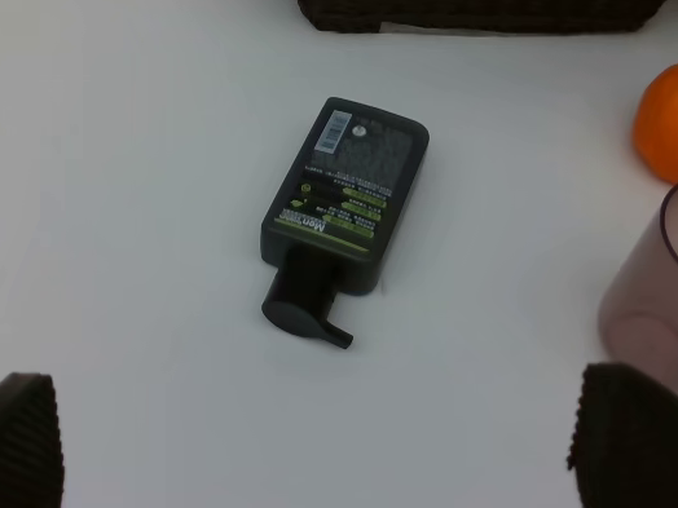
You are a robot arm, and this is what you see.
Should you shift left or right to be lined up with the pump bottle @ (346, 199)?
right
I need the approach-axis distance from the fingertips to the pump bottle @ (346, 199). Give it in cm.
28.2
